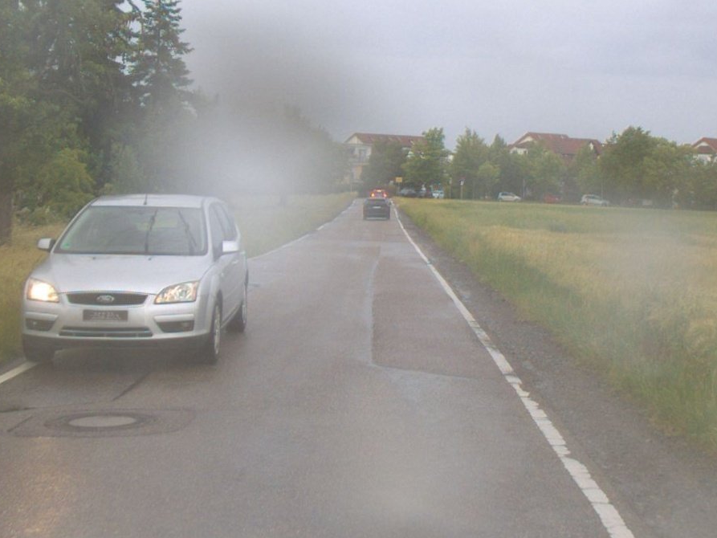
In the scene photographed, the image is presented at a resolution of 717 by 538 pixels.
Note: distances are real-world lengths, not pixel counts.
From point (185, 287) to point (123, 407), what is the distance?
2.63 meters

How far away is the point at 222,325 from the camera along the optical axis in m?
12.3

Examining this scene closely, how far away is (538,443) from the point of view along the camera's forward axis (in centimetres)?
828

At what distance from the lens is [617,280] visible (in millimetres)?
16753

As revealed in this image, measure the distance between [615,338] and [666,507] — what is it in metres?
5.22

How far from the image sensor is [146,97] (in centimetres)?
7903

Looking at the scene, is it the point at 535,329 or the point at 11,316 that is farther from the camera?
the point at 535,329

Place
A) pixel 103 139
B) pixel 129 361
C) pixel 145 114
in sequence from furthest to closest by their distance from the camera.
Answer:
pixel 145 114, pixel 103 139, pixel 129 361

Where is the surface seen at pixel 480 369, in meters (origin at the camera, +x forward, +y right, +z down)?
(11.81, 1.11, 0.87)

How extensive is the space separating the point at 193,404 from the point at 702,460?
3.88 metres

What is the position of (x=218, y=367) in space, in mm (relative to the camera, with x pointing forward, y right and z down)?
(11909, -1266, 847)

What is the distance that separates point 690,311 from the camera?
1142cm

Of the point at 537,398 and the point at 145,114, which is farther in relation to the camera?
the point at 145,114

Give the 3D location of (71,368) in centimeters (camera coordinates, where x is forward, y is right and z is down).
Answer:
(1183, -257, 84)

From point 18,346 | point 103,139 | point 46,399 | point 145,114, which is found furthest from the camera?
point 145,114

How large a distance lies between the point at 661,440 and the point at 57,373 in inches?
223

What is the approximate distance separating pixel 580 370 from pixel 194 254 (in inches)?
150

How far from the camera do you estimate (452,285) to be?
2322 cm

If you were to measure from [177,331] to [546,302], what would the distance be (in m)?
6.08

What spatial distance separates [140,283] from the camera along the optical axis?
11923mm

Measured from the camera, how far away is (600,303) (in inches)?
579

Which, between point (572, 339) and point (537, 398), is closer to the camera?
point (537, 398)

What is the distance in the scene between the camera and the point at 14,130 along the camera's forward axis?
27.8 metres
